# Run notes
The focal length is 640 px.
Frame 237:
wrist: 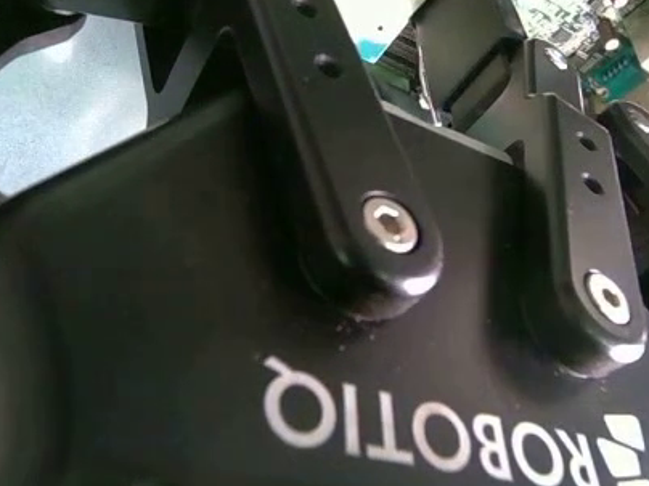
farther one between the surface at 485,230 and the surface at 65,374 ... the surface at 485,230
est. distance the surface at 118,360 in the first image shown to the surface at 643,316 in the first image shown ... 0.065 m
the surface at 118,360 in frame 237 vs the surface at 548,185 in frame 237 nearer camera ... the surface at 118,360 in frame 237
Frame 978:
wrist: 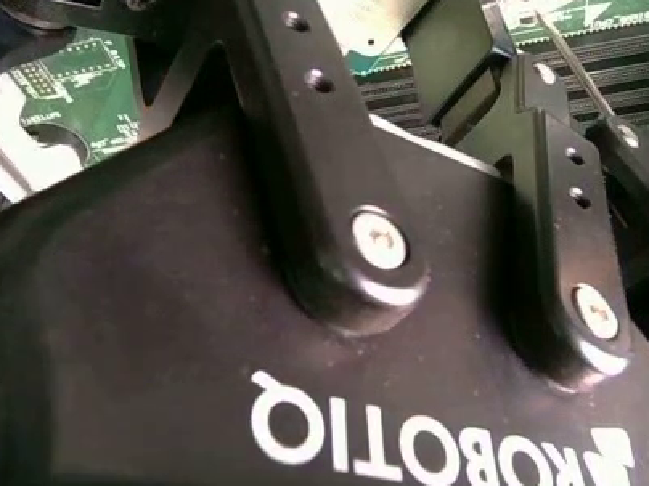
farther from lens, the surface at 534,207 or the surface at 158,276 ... the surface at 534,207
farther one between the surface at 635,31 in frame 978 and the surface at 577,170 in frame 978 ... the surface at 635,31 in frame 978
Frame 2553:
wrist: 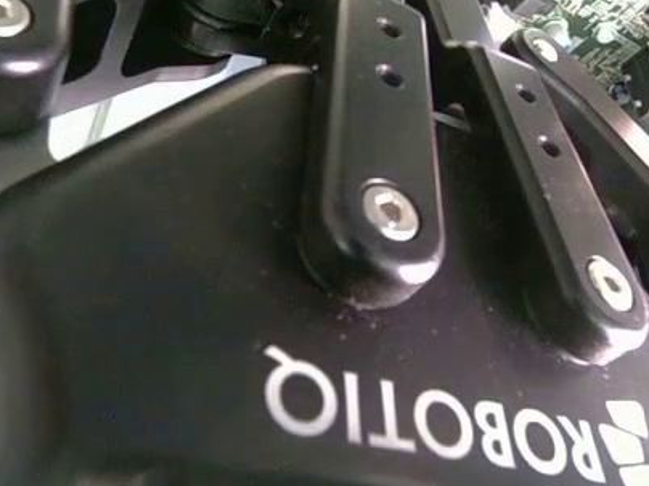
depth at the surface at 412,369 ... 0.078 m
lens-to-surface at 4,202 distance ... 0.073 m
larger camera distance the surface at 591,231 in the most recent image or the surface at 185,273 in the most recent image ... the surface at 591,231 in the most recent image
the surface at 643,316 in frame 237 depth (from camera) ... 0.083 m
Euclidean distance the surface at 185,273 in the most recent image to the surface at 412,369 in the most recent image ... 0.029 m
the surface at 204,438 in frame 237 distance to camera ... 0.057 m
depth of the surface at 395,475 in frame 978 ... 0.064 m
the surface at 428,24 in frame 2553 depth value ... 0.136 m
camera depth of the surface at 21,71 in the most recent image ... 0.081 m
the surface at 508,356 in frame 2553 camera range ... 0.086 m
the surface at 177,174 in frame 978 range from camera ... 0.074 m
